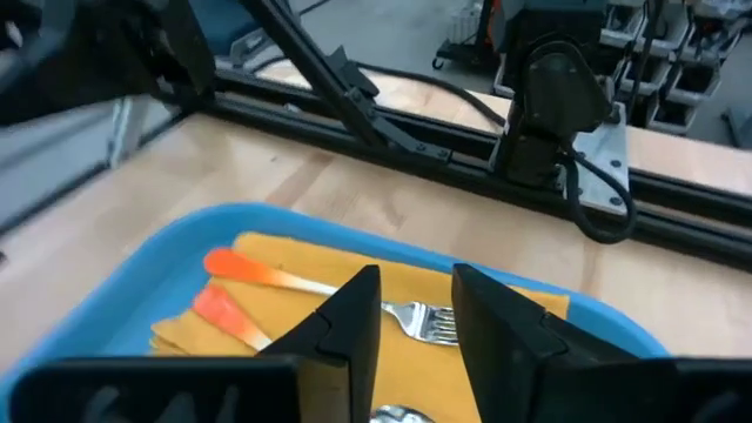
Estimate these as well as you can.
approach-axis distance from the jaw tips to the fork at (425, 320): 10.1 centimetres
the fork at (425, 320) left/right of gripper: Right
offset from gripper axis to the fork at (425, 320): Right 1.9 centimetres, then down 8.9 centimetres
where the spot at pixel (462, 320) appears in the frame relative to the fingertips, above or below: Below
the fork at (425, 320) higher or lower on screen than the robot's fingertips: Lower
